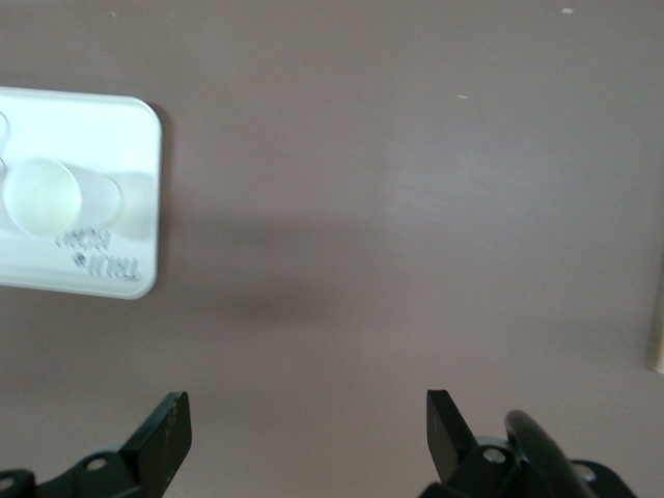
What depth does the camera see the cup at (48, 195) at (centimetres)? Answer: 38.8 centimetres
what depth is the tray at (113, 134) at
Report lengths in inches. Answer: 17.4 inches
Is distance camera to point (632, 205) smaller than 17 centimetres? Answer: Nope
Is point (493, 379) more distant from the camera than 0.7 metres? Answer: Nope
